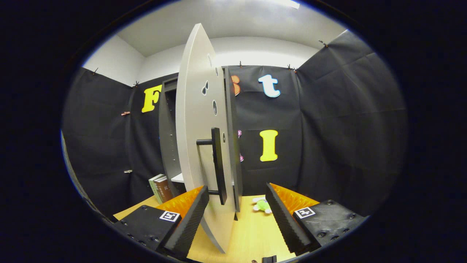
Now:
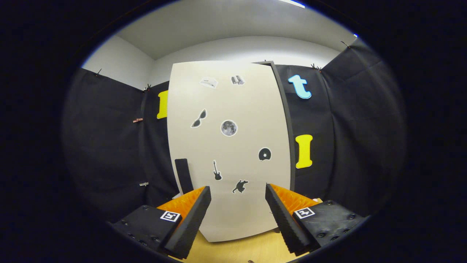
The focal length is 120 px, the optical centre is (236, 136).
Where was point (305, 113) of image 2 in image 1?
[272, 110]
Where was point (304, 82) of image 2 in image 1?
[275, 81]
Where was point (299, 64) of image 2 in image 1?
[273, 64]
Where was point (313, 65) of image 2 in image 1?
[289, 66]
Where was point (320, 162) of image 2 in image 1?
[286, 156]
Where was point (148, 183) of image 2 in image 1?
[131, 171]
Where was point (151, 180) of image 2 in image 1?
[135, 168]
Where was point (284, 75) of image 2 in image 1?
[255, 75]
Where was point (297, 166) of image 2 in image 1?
[261, 158]
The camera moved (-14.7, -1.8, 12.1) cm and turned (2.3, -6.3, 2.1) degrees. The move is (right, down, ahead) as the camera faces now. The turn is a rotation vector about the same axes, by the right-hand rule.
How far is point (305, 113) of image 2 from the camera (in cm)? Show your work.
Same point in image 1: (272, 110)
Lens distortion: too large to triangulate
Estimated depth: about 82.9 cm
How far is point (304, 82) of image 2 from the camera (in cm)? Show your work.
Same point in image 1: (275, 81)
Lens distortion: too large to triangulate
Estimated depth: about 84.1 cm
